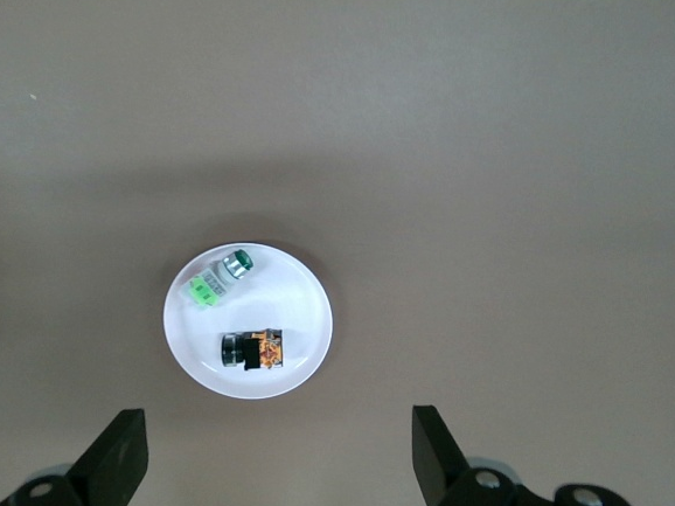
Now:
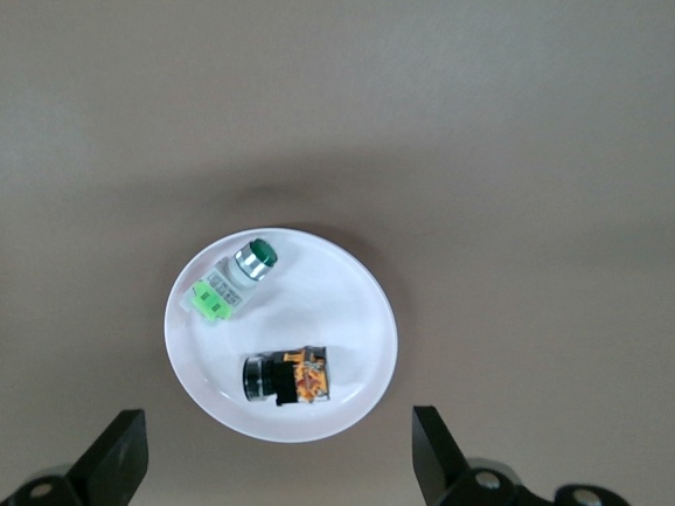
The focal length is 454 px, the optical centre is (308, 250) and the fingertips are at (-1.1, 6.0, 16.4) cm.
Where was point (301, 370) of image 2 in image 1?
[264, 344]
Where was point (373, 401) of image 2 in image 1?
[312, 370]
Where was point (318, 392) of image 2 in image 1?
[275, 361]
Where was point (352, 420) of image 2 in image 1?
[297, 383]
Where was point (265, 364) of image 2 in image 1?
[238, 340]
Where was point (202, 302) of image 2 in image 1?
[197, 292]
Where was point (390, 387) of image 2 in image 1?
[325, 360]
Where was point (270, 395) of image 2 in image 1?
[240, 362]
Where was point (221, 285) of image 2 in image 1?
[212, 281]
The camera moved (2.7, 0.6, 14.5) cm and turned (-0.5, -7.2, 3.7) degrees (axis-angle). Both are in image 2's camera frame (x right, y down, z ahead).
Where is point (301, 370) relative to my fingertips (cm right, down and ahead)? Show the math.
Same point in image 1: (264, 344)
Lens distortion: small
Without the rotation = (264, 344) rotated by (0.5, 7.2, -3.7) degrees = (327, 340)
Parallax in y = 340 − 370 = -30 px
Pixels from centre = 340 − 250 = 90 px
Depth = (focal length × move down − pixels from centre × move ahead) / parallax = (454 × 0.6 − 90 × 14.5) / (-30) = (272.4 − 1305) / (-30) = -1032.6 / (-30) = 34.4 cm
Right of the camera = (x − centre x) × depth / focal length = (301 − 308) × 34.4 / 454 = -0.5 cm
Down from the camera = (y − centre y) × depth / focal length = (370 − 250) × 34.4 / 454 = 9.1 cm
Offset = (right, down, depth) − fingertips = (-0.5, 9.1, 34.4) − (-1.1, 6.0, 16.4) = (0.6, 3.1, 18.0) cm
Between the fingers? no
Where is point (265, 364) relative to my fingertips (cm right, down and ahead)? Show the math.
Same point in image 1: (238, 340)
Lens distortion: small
Without the rotation = (238, 340) rotated by (0.5, 7.2, -3.7) degrees = (301, 337)
Parallax in x = 301 − 265 = 36 px
Pixels from centre = 301 − 308 = -7 px
Depth = (focal length × move right − pixels from centre × move ahead) / parallax = (454 × 2.7 − (-7) × 14.5) / 36 = (1225.8 − (-101.5)) / 36 = 1327.3 / 36 = 36.9 cm
Right of the camera = (x − centre x) × depth / focal length = (265 − 308) × 36.9 / 454 = -3.5 cm
Down from the camera = (y − centre y) × depth / focal length = (364 − 250) × 36.9 / 454 = 9.3 cm
Offset = (right, down, depth) − fingertips = (-3.5, 9.3, 36.9) − (-1.1, 6.0, 16.4) = (-2.4, 3.3, 20.5) cm
Between the fingers? no
